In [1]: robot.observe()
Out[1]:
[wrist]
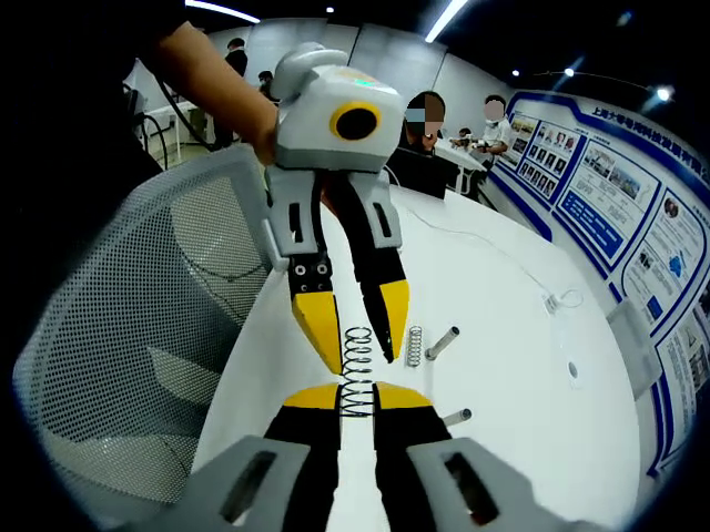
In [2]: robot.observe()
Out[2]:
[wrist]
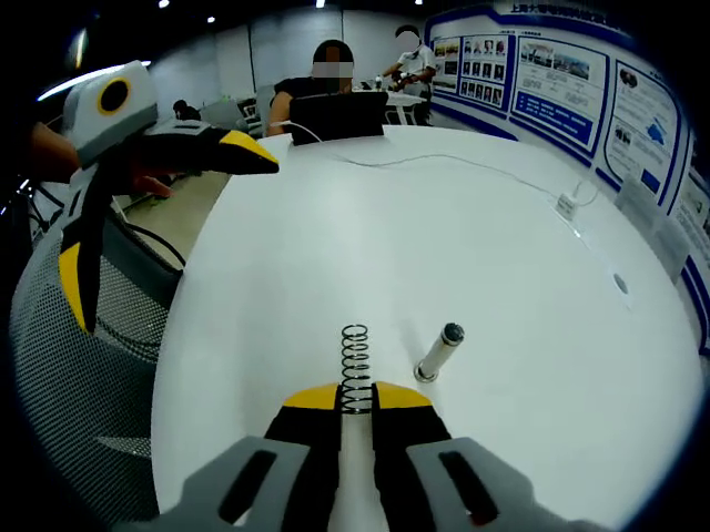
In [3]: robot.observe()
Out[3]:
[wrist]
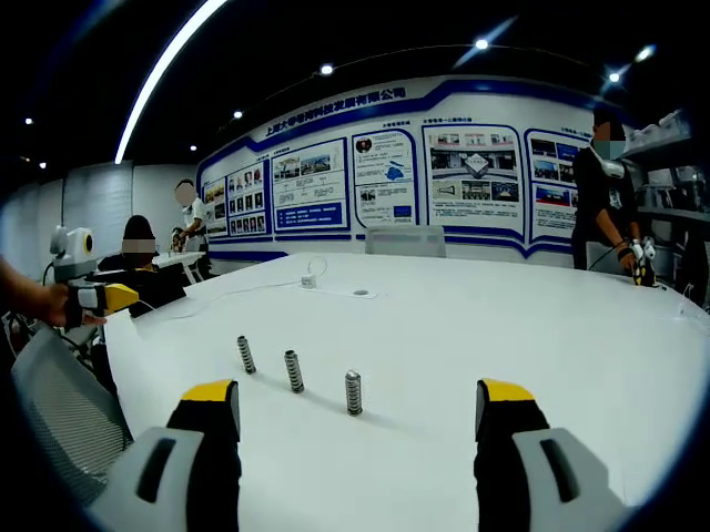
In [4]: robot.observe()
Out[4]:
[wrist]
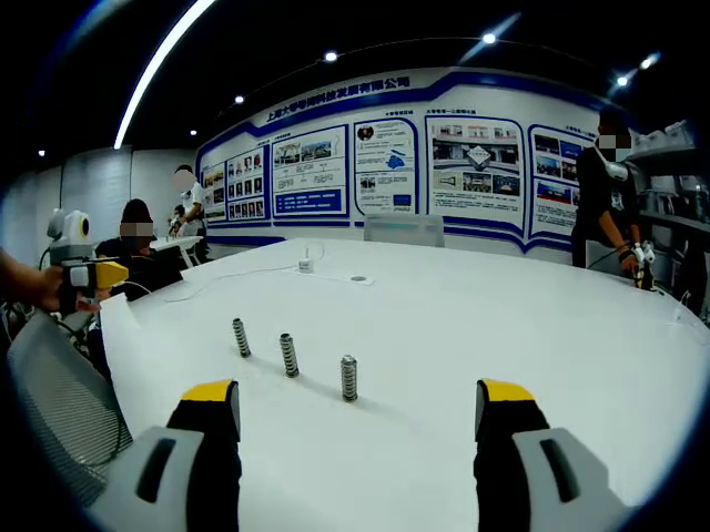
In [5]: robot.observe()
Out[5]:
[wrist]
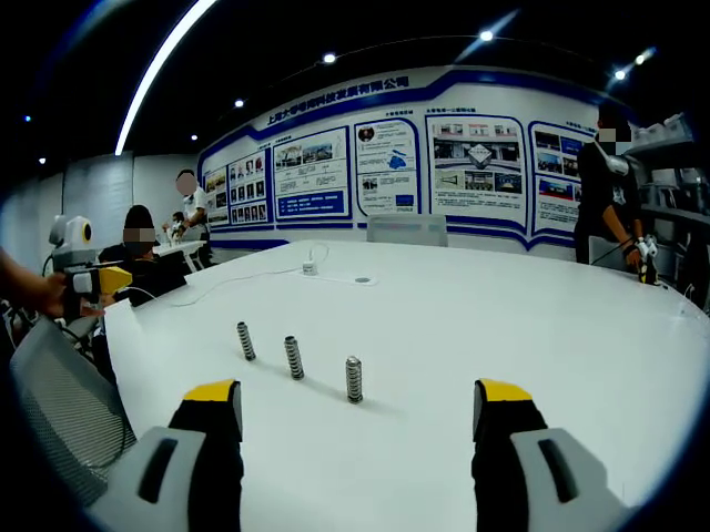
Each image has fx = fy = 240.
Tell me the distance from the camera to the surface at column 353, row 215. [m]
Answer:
2.49 m, roughly.
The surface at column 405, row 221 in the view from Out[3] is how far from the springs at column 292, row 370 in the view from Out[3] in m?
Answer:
Close to 2.17 m.
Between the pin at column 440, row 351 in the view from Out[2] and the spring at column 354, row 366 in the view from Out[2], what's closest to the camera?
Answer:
That's the pin.
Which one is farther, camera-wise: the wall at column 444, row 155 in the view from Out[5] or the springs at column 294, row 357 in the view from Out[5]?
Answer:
The wall is further.
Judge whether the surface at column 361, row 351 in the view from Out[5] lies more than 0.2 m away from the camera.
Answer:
Yep
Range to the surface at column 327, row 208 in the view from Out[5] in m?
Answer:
I'd say 2.60 m.
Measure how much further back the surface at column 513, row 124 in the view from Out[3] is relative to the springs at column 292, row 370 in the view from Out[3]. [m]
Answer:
About 1.24 m.
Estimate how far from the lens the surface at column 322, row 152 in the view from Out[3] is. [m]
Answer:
Roughly 2.43 m.
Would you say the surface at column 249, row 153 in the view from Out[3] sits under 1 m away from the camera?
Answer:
Nope
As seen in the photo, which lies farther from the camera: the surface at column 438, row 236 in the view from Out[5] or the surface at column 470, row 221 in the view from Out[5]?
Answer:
Farther: the surface at column 470, row 221 in the view from Out[5]
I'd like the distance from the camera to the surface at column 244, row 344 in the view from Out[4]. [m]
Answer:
The camera is 0.29 m from the surface at column 244, row 344 in the view from Out[4].
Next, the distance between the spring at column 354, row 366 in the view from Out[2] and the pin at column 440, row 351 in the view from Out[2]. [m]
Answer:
Somewhere around 0.06 m.
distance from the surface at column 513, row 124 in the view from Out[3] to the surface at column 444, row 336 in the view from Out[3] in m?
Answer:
Just about 2.29 m.
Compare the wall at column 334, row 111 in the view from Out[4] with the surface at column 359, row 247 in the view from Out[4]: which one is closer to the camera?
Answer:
The nearer one is the surface at column 359, row 247 in the view from Out[4].
